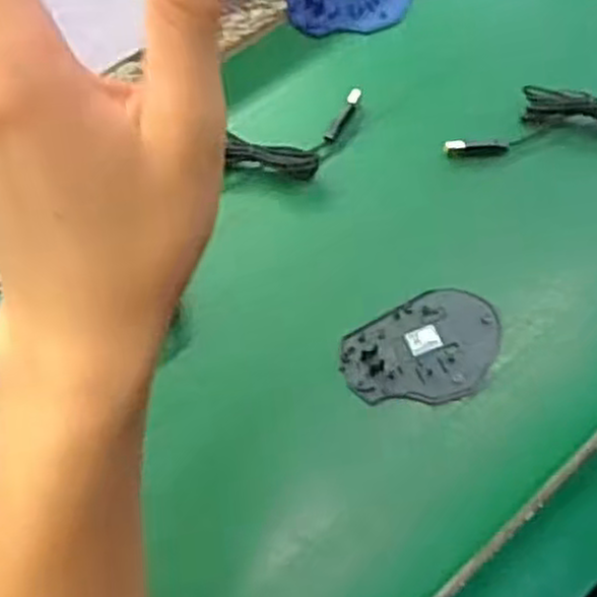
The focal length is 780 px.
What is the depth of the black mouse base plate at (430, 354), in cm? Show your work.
Endpoints: (339, 345), (501, 344)
Physical size ≈ 10.8 cm
Size in pixels = √((501 − 339)² + (345 − 344)²) = 162 px
Distance from the camera = focal length × physical size / size in pixels = 780 × 10.8 / 162 = 52.0 cm
